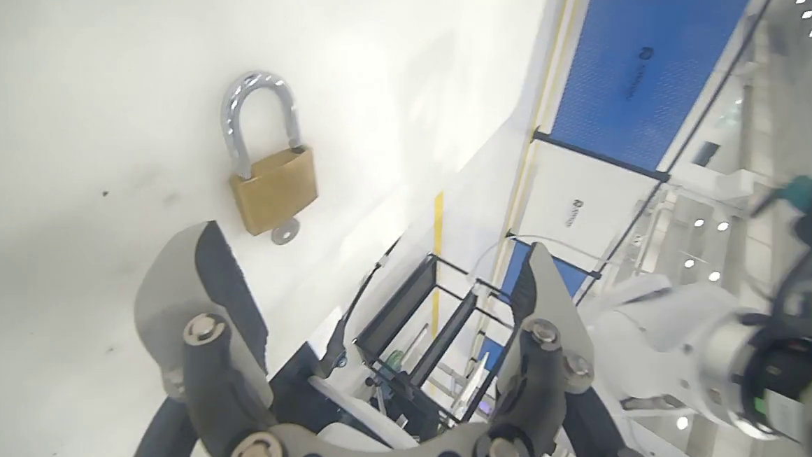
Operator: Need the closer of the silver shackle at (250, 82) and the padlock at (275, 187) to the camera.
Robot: The silver shackle is closer.
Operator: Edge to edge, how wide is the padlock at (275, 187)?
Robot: Maybe 4.2 cm.
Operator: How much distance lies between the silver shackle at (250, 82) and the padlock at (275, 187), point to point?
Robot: Straight line: 5.0 cm.
